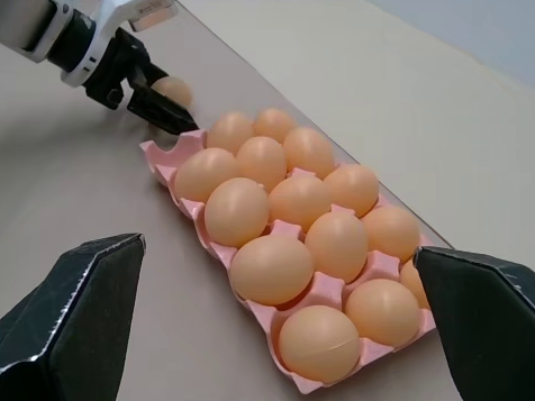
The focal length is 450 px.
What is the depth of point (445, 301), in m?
0.090
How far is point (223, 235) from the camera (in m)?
0.263
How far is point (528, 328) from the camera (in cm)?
6.5
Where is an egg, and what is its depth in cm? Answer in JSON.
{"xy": [319, 349], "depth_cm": 21.2}
